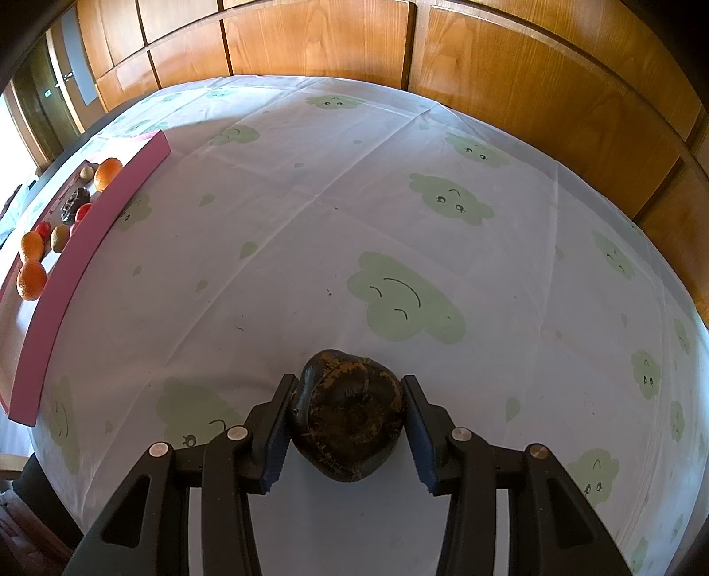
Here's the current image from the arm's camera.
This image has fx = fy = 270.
With the point at (x=196, y=472) set to zero depth, the point at (x=459, y=391) sits at 6 cm.
In this image, the depth of the point at (x=561, y=339) is roughly 13 cm.
From where the picture was taken, the point at (x=330, y=229) is about 16 cm away.
The point at (x=339, y=208) appears at a camera distance of 17 cm.
In camera coordinates, the point at (x=501, y=281) has a depth of 15 cm.
The point at (x=339, y=208) and the point at (x=196, y=472) are 16 cm apart.
In this image, the depth of the point at (x=374, y=385) is roughly 10 cm.
The estimated distance from the point at (x=459, y=391) to the point at (x=561, y=339) is 8 cm.
